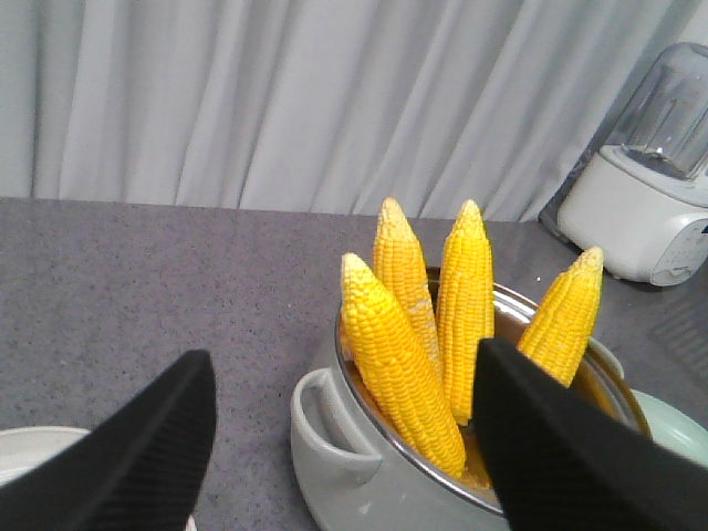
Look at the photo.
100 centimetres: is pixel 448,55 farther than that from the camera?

No.

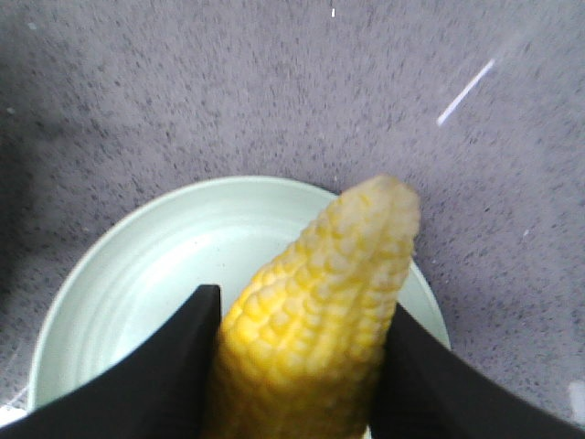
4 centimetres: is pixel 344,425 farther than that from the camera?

Yes.

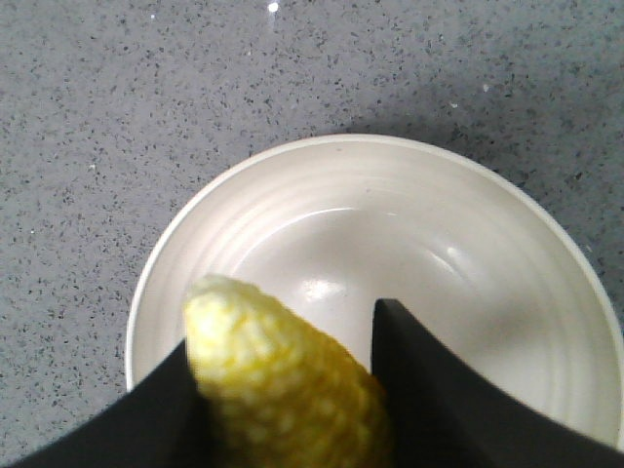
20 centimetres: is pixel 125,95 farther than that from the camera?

Yes.

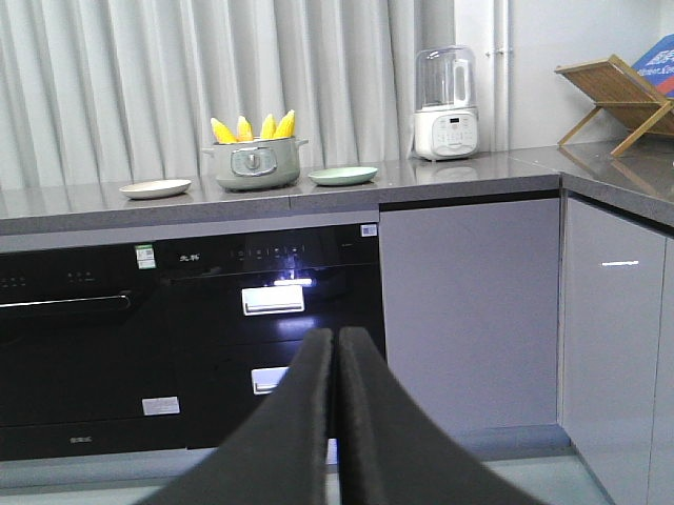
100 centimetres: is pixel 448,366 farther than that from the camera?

Yes.

